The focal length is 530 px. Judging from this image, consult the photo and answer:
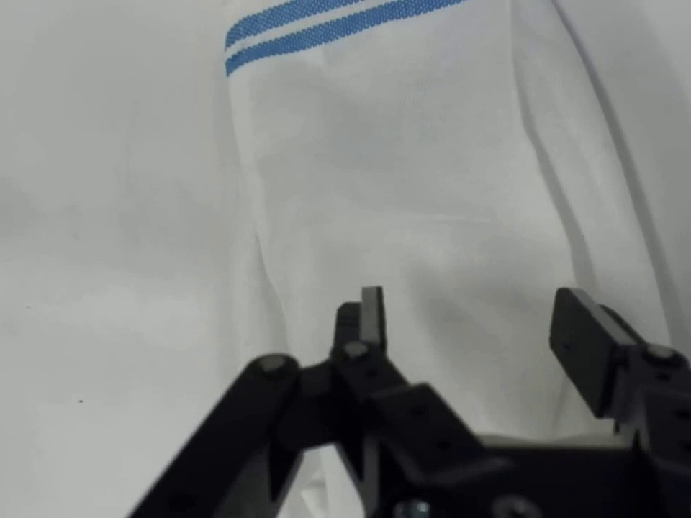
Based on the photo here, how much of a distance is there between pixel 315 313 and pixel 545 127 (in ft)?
0.35

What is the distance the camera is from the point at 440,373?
0.18 m

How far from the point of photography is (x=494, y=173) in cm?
18.2

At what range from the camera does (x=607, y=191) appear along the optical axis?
0.585ft

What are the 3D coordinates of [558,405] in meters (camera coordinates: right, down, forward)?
(0.069, 0.047, 0.167)

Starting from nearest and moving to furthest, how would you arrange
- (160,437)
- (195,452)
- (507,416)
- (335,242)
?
(195,452) < (507,416) < (335,242) < (160,437)

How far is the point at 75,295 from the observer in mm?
340

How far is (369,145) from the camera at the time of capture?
210 millimetres

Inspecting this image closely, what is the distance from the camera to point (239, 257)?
0.25m

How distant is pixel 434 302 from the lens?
0.18m

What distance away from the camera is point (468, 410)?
17.5 cm

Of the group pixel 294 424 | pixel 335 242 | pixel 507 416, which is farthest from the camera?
pixel 335 242

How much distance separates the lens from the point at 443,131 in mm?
198

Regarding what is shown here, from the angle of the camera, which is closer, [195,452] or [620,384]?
[195,452]

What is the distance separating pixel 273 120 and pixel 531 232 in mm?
123

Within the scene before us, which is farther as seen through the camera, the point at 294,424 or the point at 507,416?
the point at 507,416

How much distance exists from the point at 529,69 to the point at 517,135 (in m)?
0.03

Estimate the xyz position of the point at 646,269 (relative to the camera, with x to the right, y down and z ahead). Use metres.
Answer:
(0.102, 0.004, 0.175)

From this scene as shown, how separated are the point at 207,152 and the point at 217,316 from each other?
0.09 meters

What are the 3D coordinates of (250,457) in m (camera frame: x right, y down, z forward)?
(-0.016, 0.034, 0.091)

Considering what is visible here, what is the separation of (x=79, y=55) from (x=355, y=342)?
0.31m

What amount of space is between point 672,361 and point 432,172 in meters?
0.10

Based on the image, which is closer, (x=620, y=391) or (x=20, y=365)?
(x=620, y=391)
